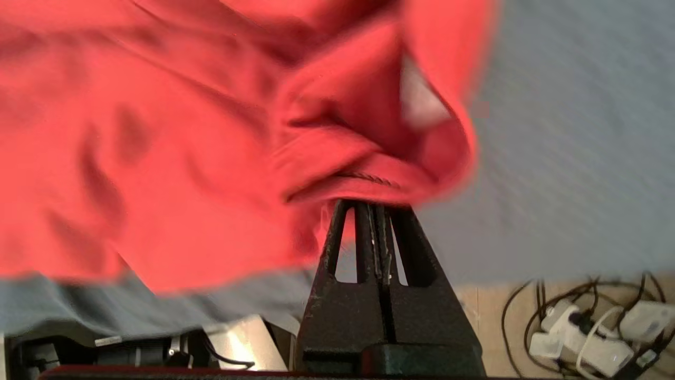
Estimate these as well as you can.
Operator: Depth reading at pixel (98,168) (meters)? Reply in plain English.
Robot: The camera sees pixel (98,168) at a depth of 0.155m.
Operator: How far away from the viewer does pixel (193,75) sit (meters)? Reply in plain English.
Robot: From the viewpoint of this photo, pixel (193,75) is 0.144m away.
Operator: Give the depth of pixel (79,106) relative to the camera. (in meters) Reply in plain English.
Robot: Relative to the camera, pixel (79,106) sits at a depth of 0.145m.
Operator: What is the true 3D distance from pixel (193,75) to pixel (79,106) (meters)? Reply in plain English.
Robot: The straight-line distance between pixel (193,75) and pixel (79,106) is 0.052m.
